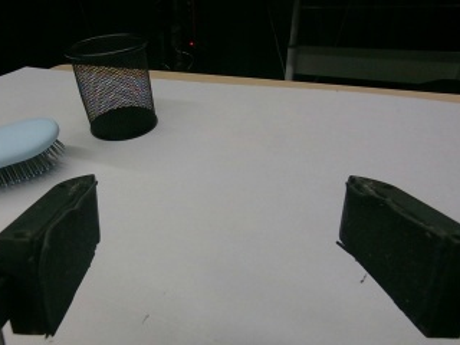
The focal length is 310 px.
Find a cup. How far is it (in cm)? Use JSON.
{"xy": [107, 58], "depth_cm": 30.5}
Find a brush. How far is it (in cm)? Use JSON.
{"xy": [9, 154], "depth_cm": 27.3}
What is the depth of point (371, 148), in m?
0.312
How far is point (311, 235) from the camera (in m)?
0.225
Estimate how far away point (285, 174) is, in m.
0.286
